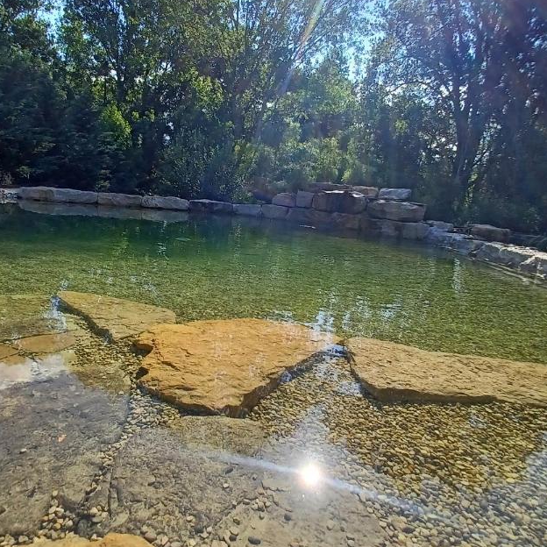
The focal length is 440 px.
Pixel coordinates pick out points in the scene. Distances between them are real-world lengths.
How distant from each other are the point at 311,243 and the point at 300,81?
32.9ft

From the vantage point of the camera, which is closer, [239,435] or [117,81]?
[239,435]

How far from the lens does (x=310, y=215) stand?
10.4 meters

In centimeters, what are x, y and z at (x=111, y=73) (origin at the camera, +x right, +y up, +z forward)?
(-562, 694, 1476)

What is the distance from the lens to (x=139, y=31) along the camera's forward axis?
1356 cm

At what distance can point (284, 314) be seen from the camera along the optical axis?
3139 millimetres

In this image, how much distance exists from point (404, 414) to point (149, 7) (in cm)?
1454

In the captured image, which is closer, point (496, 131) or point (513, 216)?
point (513, 216)

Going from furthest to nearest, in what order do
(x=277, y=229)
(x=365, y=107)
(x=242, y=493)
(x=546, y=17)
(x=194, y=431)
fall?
(x=365, y=107) > (x=546, y=17) > (x=277, y=229) > (x=194, y=431) > (x=242, y=493)

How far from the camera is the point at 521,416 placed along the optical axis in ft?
6.44

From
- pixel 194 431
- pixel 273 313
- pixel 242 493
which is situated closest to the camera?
pixel 242 493

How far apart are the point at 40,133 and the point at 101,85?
5205mm

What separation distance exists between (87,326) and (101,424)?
1050 mm

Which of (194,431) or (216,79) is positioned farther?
(216,79)

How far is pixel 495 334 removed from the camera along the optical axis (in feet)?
10.4

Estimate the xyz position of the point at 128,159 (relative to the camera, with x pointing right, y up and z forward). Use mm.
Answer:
(-4095, 3193, 12028)

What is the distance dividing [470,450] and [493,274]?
4.83 meters

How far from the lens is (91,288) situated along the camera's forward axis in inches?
130

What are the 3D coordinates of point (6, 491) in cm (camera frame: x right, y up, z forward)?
(-76, -62, 120)

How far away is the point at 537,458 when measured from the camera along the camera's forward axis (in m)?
1.67

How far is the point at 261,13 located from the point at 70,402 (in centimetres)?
1304

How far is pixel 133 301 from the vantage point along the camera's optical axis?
9.99ft

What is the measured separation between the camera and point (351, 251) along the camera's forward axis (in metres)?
6.74
